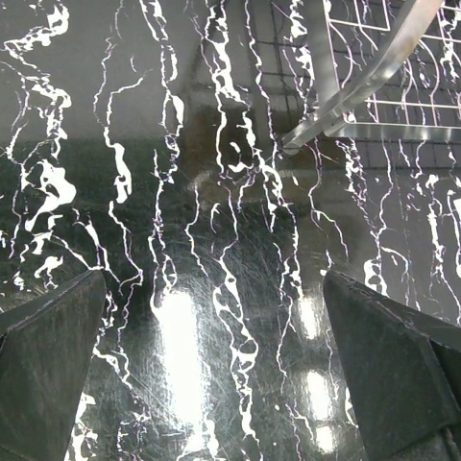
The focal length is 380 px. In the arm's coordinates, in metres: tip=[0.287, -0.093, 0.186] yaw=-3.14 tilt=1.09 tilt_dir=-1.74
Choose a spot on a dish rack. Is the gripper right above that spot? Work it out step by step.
Dish rack: pixel (411, 69)
Spot straight below the gripper: (151, 296)
Error right in the image ~ 0.300 m
Error up in the image ~ 0.282 m
Image right, in the arm's axes = (cos(yaw), sin(yaw)) = (cos(-3.14), sin(-3.14)) = (-1.000, -0.002)
Image up, in the arm's axes = (-sin(yaw), cos(yaw)) = (0.002, -1.000)
Move = error right * image right + error up * image up = 0.300 * (-1.000, -0.002) + 0.282 * (0.002, -1.000) = (-0.299, -0.283) m
Goal = tip + move = (0.287, -0.093) + (-0.299, -0.283) = (-0.012, -0.376) m
Length of the move = sqrt((-0.299)**2 + (-0.283)**2) = 0.412 m
Lined up (within 0.02 m)? 0.412 >= 0.02, so no
